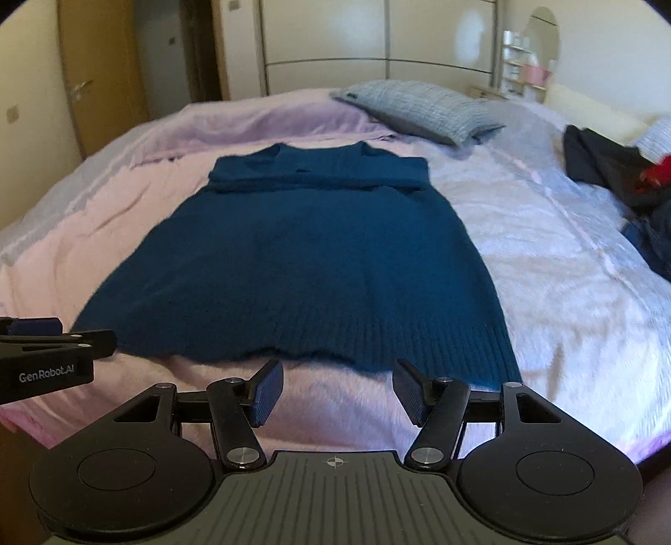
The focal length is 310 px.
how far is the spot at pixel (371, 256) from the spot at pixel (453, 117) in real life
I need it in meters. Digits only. 0.530
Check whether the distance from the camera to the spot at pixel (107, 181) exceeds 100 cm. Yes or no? No.
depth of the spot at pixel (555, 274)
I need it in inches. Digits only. 12.1
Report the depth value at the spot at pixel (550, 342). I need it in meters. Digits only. 0.231
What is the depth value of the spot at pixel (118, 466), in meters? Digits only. 0.044
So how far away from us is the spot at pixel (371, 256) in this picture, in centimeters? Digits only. 32.2
